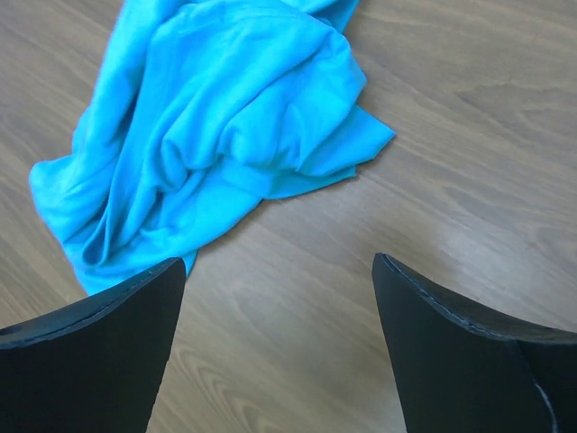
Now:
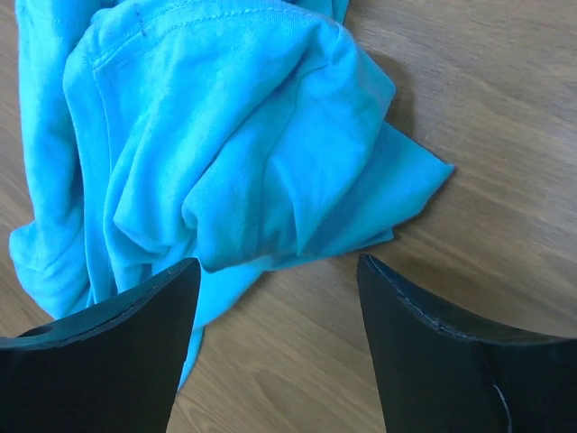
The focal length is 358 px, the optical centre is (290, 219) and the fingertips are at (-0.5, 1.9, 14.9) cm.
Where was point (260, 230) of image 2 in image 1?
[278, 146]
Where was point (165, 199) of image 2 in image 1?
[211, 124]
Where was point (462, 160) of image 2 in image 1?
[399, 130]
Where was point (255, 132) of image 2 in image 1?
[282, 87]
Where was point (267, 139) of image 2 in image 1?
[289, 93]
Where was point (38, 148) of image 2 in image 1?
[112, 83]
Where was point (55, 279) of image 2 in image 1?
[77, 198]
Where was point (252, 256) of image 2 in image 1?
[268, 165]
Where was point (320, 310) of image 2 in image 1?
[298, 234]
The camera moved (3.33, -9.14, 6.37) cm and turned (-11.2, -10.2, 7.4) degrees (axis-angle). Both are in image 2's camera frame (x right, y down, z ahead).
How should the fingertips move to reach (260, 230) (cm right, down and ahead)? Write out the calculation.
In image 1: (278, 146)
Lens distortion: small
With the camera's turn undone = (278, 146) rotated by (11.2, 10.2, -7.4) degrees = (329, 66)
Disparity in y = 66 - 230 = -164 px
Pixels from centre = 66 - 219 = -153 px
Depth = (focal length * move down - pixels from centre * move ahead) / disparity = (358 * (-9.14) - (-153) * 6.37) / (-164) = (-3272.12 - (-974.61)) / (-164) = -2297.51 / (-164) = 14.0 cm
Right of the camera = (x - centre x) * depth / focal length = (260 - 290) * 14.0 / 358 = -1.2 cm
Down from the camera = (y - centre y) * depth / focal length = (230 - 219) * 14.0 / 358 = 0.4 cm
Offset = (right, down, depth) - fingertips = (-1.2, 0.4, 14.0) - (-0.5, 1.9, 14.9) = (-0.7, -1.5, -0.9) cm
Between the fingers? maybe
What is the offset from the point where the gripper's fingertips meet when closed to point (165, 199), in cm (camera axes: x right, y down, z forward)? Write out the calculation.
In image 1: (211, 124)
Lens distortion: small
With the camera's turn undone = (211, 124) rotated by (11.2, 10.2, -7.4) degrees = (256, 55)
Disparity in y = 55 - 199 = -144 px
Pixels from centre = 55 - 219 = -164 px
Depth = (focal length * move down - pixels from centre * move ahead) / disparity = (358 * (-9.14) - (-164) * 6.37) / (-144) = (-3272.12 - (-1044.68)) / (-144) = -2227.44 / (-144) = 15.5 cm
Right of the camera = (x - centre x) * depth / focal length = (165 - 290) * 15.5 / 358 = -5.4 cm
Down from the camera = (y - centre y) * depth / focal length = (199 - 219) * 15.5 / 358 = -0.9 cm
Offset = (right, down, depth) - fingertips = (-5.4, -0.9, 15.5) - (-0.5, 1.9, 14.9) = (-4.9, -2.8, 0.6) cm
Between the fingers? no
